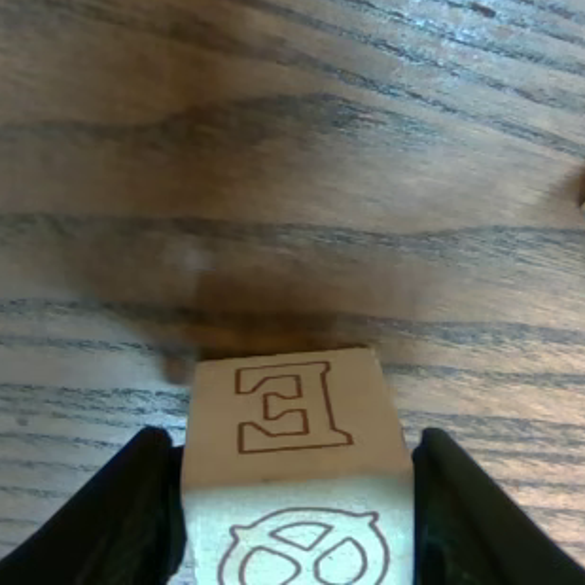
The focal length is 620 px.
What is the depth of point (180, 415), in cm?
11.0
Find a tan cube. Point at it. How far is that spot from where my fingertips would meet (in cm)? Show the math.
Where the fingertips would meet: pixel (272, 463), depth ≈ 9.5 cm
Tan cube: pixel (296, 483), depth ≈ 7.9 cm
Forward = object depth − fingertip depth = 7.9 − 9.5 = -1.6 cm
Right of the fingertips ≈ 0.3 cm
Down from the fingertips ≈ -0.3 cm
Distance = √(forward² + right² + down²) = √((-1.6)² + 0.3² + (-0.3)²) = 1.7 cm
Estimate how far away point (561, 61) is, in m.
0.09
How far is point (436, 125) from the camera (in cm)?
9.3
